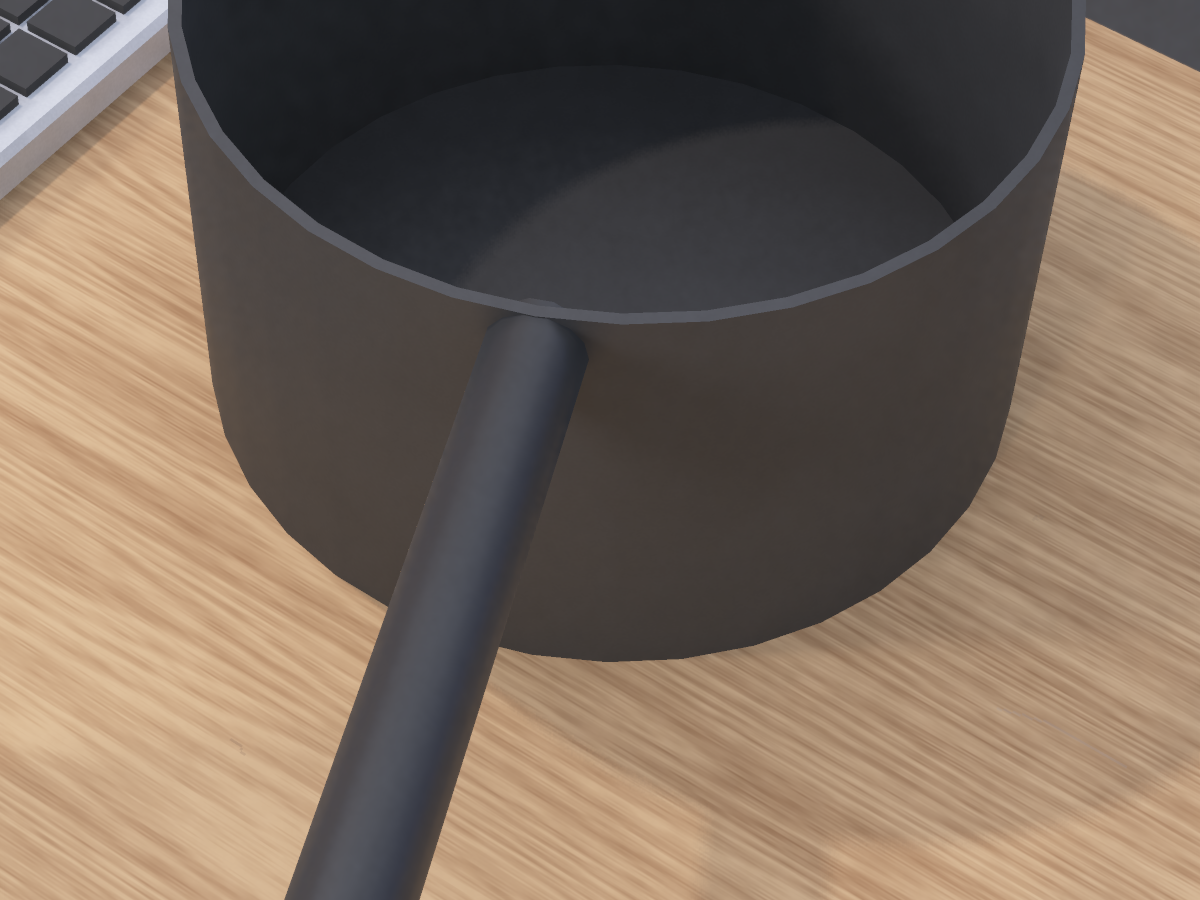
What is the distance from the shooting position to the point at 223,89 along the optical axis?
0.83 meters

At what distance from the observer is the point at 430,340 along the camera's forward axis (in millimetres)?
724

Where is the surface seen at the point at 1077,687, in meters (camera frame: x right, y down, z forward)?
(0.107, 0.053, 0.795)

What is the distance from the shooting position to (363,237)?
0.88 meters

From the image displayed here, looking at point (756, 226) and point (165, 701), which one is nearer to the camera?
point (165, 701)

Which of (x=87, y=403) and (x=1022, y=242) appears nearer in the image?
(x=1022, y=242)

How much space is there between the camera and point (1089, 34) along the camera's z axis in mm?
935

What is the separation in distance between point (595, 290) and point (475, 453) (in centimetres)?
19.7

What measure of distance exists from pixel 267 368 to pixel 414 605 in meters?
0.15

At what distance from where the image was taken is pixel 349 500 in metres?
0.78

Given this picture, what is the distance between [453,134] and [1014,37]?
155mm

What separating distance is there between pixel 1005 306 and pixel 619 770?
5.19 inches

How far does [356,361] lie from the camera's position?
74.3 centimetres

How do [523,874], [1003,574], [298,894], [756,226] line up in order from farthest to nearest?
1. [756,226]
2. [1003,574]
3. [523,874]
4. [298,894]

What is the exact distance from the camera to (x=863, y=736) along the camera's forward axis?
78.4cm

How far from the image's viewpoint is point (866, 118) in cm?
89.7

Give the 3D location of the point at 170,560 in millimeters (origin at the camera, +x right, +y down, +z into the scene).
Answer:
(-98, 25, 812)
